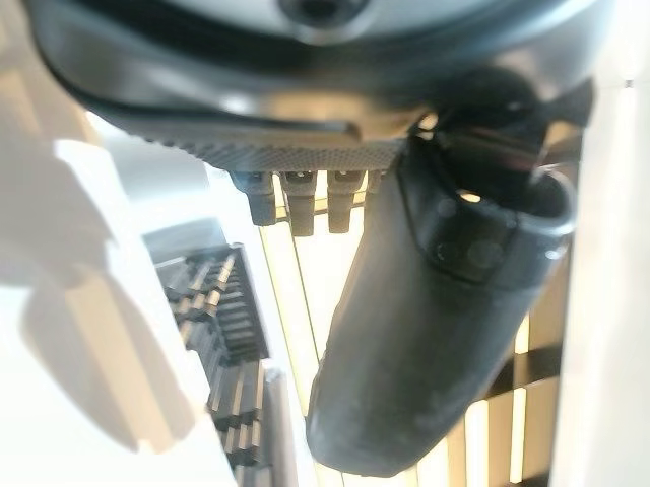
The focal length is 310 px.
Is the spot at pixel (45, 281) out past 20 cm from the camera? (yes/no) -> No.
Is distance camera to the spot at pixel (344, 296) smaller than 10 cm? (yes/no) -> Yes.
I want to know how far the spot at pixel (477, 100) is from the camera. -> 5.2 cm.
What distance separates the spot at pixel (336, 435) from the camera? -> 8.0 cm.
What depth would a depth sensor at the camera report for the spot at pixel (143, 312)? -> 10.9 cm.
Report the point-to-point distance between the spot at pixel (336, 435) and the spot at pixel (234, 134). -> 7.6 cm.
In three-dimensional space, how far apart are the spot at pixel (477, 100) and the spot at pixel (45, 281)? -> 10.8 cm.
